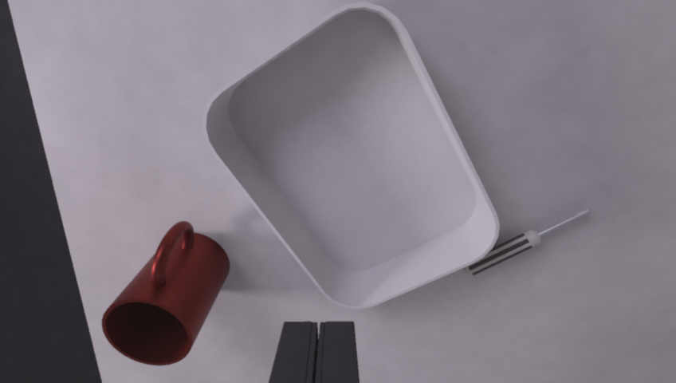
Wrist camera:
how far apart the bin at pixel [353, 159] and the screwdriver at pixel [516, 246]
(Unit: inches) 6.5 inches.
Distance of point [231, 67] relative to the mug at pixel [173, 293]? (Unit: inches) 7.0 inches.
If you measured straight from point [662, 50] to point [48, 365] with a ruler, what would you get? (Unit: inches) 95.0 inches.
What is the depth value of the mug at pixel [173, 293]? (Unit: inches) 10.9 inches.
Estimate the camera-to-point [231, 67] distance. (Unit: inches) 11.0 inches.
